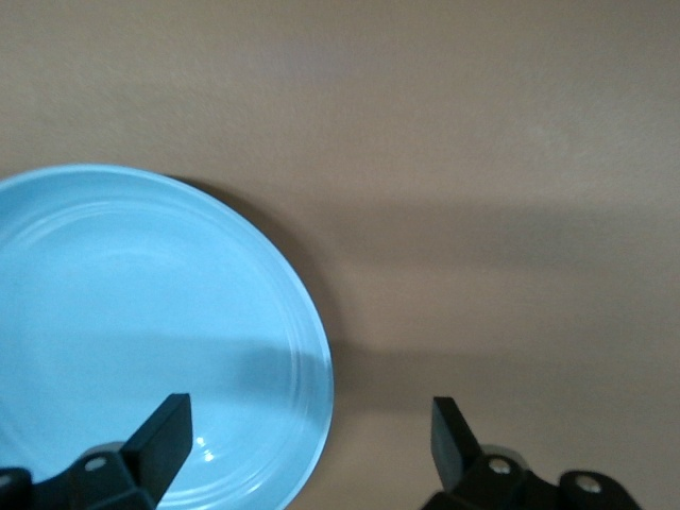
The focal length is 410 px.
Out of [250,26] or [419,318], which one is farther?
[419,318]

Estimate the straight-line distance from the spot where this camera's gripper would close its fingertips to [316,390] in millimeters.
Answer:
34

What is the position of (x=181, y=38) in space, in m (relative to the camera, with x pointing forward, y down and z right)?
(0.181, -0.097, -0.072)

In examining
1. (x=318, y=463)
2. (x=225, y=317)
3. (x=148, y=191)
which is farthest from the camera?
(x=318, y=463)

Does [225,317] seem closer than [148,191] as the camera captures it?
No

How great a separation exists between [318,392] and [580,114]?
0.179 metres

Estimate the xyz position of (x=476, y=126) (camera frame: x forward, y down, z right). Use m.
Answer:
(0.190, -0.060, 0.062)

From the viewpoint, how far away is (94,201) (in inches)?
7.18

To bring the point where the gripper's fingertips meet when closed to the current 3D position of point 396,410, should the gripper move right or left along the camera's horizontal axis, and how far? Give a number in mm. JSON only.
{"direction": "right", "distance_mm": 40}

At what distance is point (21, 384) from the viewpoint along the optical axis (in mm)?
204

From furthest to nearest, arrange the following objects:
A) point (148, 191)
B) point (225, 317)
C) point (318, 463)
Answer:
point (318, 463)
point (225, 317)
point (148, 191)

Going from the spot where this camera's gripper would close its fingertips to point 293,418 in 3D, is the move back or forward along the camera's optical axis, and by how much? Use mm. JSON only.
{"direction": "forward", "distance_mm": 40}

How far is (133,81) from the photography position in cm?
18.5

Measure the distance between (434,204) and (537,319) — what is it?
0.080 metres

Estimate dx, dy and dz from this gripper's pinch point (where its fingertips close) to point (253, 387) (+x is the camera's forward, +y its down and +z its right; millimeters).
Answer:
(42, 6, -34)

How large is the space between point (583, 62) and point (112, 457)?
0.235 m

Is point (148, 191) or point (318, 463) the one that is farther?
point (318, 463)

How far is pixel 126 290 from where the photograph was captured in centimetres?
19.7

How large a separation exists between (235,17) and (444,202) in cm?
12.6

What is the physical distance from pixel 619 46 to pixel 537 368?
0.518 feet

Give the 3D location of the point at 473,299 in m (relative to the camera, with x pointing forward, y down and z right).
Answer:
(0.206, 0.021, 0.066)

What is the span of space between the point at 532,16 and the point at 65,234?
0.234 meters

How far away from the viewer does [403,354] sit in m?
0.212

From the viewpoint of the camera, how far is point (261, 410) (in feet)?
0.682

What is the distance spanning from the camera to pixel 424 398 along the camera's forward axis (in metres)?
0.217

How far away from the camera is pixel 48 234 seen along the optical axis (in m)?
0.188

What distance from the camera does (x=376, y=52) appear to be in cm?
18.3
